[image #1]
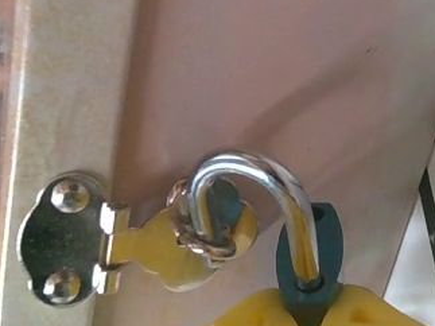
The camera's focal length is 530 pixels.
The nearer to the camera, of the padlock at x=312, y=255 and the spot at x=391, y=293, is the padlock at x=312, y=255.
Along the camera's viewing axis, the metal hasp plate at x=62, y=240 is 82 mm out.
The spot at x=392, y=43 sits 92 mm from the camera.
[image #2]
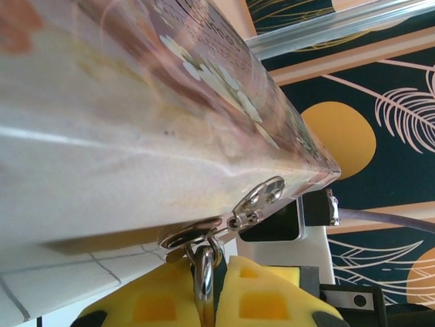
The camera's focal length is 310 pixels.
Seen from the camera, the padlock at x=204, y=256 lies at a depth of 75 mm.
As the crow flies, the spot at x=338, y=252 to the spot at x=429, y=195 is 204 mm.
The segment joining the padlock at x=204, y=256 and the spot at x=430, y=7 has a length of 797 mm.
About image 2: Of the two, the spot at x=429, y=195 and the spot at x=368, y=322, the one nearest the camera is the spot at x=368, y=322.
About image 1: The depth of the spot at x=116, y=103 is 76 mm.
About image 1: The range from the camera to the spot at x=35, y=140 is 75 mm.
